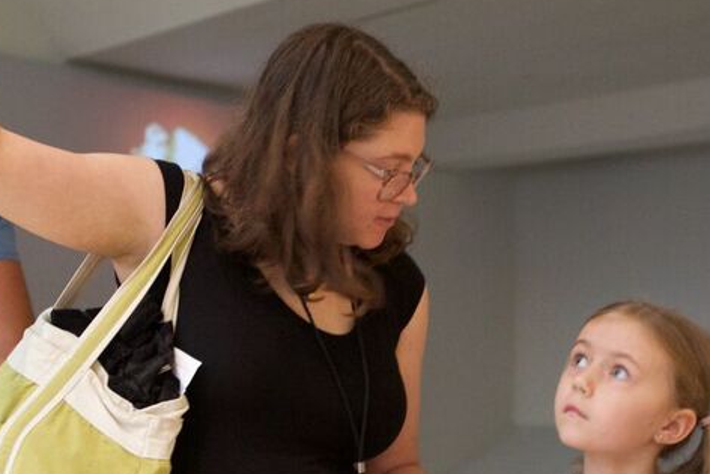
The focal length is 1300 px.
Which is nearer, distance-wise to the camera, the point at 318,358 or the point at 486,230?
the point at 318,358

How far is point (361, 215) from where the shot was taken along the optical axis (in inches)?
55.5

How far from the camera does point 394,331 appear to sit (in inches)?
59.8

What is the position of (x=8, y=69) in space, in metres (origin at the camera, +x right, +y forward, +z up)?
(-1.68, 6.27, 0.81)

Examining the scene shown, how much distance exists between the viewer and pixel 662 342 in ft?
5.32

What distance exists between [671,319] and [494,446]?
27.3ft

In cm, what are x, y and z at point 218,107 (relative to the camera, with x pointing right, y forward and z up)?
(-80, 761, 75)

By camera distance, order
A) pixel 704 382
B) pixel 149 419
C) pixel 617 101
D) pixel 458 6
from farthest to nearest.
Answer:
pixel 617 101 → pixel 458 6 → pixel 704 382 → pixel 149 419

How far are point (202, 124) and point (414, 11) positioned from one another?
5.54ft

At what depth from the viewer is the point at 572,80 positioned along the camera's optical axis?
26.9ft

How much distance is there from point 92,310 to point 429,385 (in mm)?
7976

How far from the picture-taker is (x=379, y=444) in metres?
1.46

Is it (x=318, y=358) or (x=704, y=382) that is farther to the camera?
(x=704, y=382)

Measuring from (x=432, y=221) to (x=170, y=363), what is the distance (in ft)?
26.5

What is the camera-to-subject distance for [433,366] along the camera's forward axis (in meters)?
9.23

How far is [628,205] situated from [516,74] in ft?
7.12

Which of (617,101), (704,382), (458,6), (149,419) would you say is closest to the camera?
(149,419)

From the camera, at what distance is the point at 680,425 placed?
1.62 meters

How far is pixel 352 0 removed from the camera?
6.06m

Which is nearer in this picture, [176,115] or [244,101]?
[244,101]

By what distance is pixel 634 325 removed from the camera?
1.62 metres

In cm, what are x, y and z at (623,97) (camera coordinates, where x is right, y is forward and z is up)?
(172, 852, 90)

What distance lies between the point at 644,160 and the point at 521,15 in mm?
3407
